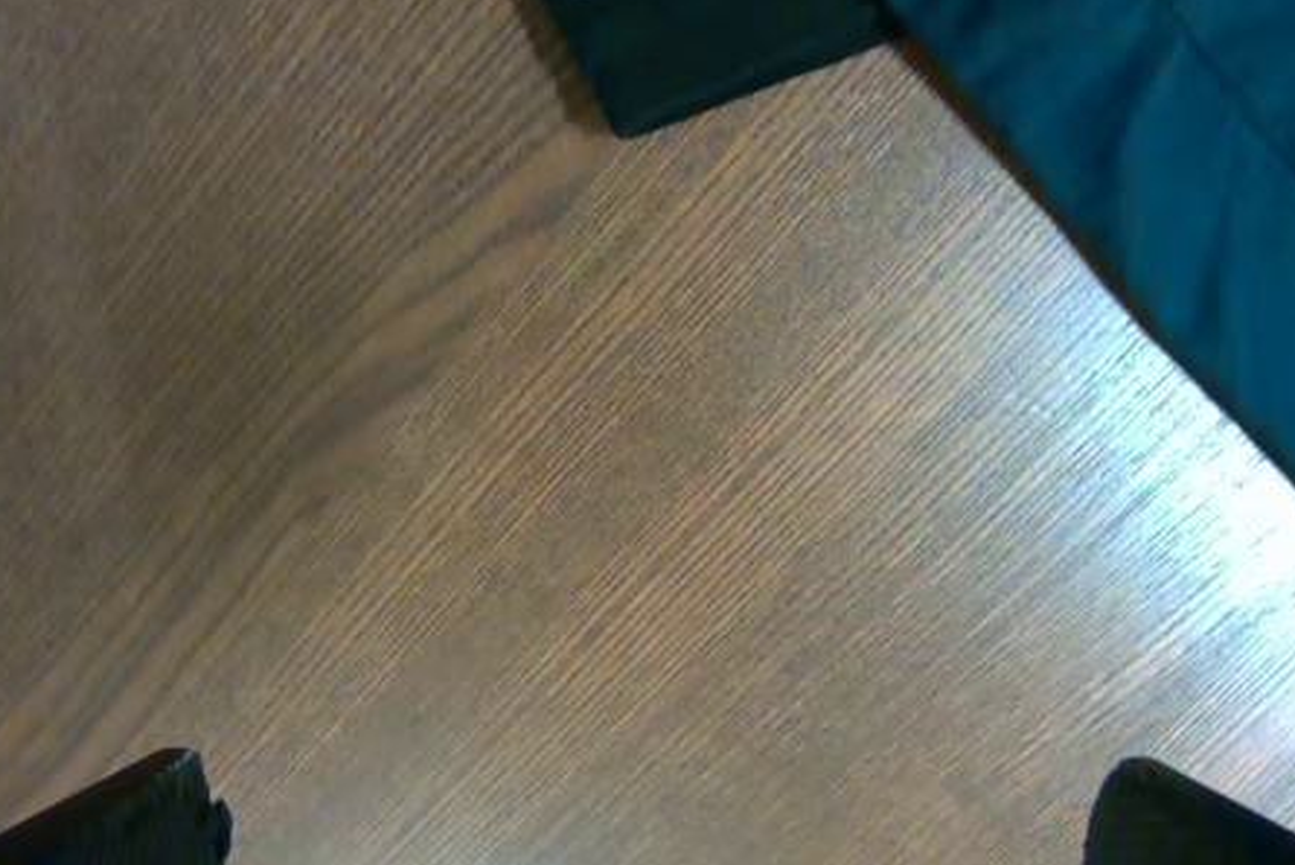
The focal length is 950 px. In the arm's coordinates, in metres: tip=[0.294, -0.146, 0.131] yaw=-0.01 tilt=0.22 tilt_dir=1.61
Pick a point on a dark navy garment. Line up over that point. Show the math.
Dark navy garment: at (1284, 109)
Spot straight below the gripper: (661, 478)
Gap right in the picture ≈ 0.140 m
Gap up in the picture ≈ 0.088 m
Picture right, in the arm's axes = (cos(yaw), sin(yaw)) = (cos(-0.01), sin(-0.01)) = (1.000, -0.010)
Picture up, in the arm's axes = (-sin(yaw), cos(yaw)) = (0.010, 1.000)
Move = gap right × picture right + gap up × picture up = 0.140 × (1.000, -0.010) + 0.088 × (0.010, 1.000) = (0.141, 0.087) m
Goal = tip + move = (0.294, -0.146) + (0.141, 0.087) = (0.435, -0.059) m
Distance to move = √(0.141² + 0.087²) = 0.166 m
Lined up before the move (within 0.02 m)? 0.166 ≥ 0.02, so no
